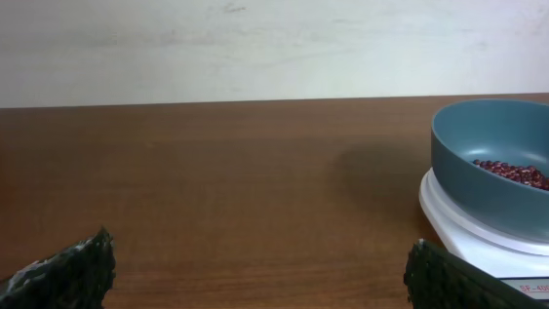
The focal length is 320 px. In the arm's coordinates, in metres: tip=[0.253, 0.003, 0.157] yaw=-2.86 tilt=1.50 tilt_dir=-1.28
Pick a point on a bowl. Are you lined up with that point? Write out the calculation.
Bowl: at (520, 133)
Going straight down, the gripper lands: below the image
Gap right in the image ≈ 0.273 m
Gap up in the image ≈ 0.239 m
Image right, in the arm's axes = (cos(yaw), sin(yaw)) = (cos(-2.86), sin(-2.86)) = (-0.961, -0.278)
Image up, in the arm's axes = (-sin(yaw), cos(yaw)) = (0.278, -0.961)
Move = gap right * image right + gap up * image up = 0.273 * (-0.961, -0.278) + 0.239 * (0.278, -0.961) = (-0.196, -0.306) m
Goal = tip + move = (0.253, 0.003) + (-0.196, -0.306) = (0.057, -0.303) m
Distance to move = sqrt((-0.196)^2 + (-0.306)^2) = 0.363 m
Lined up (within 0.02 m)? 0.363 >= 0.02, so no
